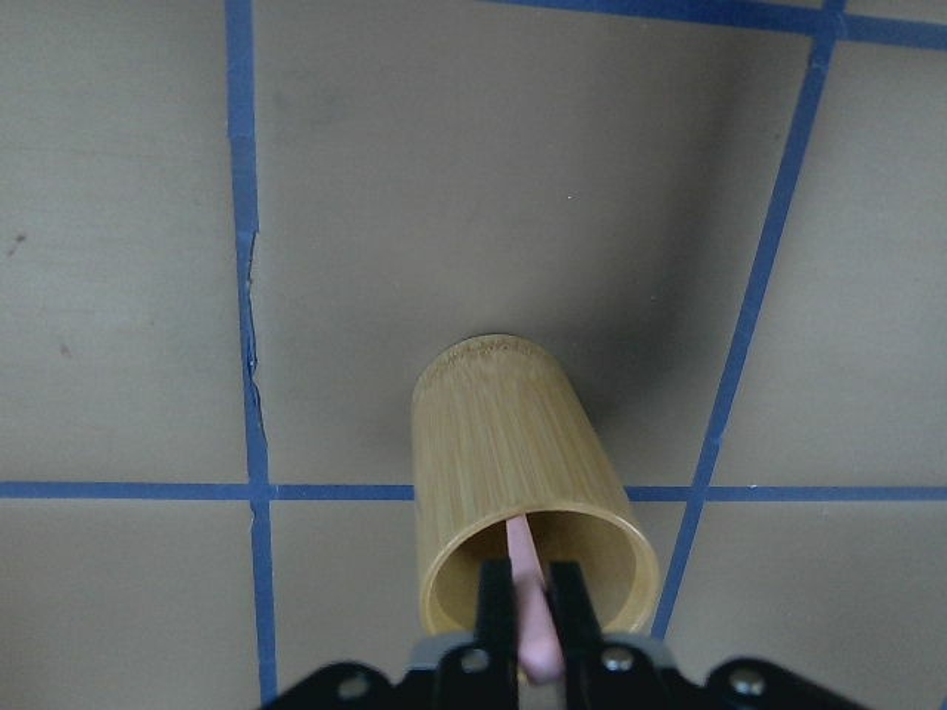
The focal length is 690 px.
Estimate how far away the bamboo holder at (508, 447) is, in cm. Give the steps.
True span: about 6.9 cm
Edge pixels: (416, 489), (617, 480)
Span in the image = sqrt((617 - 416)^2 + (489 - 480)^2) = 201 px
Distance = focal length * true span / span in the image = 690 * 6.9 / 201 = 23.7 cm
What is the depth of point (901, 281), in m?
0.338
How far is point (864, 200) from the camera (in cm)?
31.7
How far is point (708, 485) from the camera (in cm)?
38.0
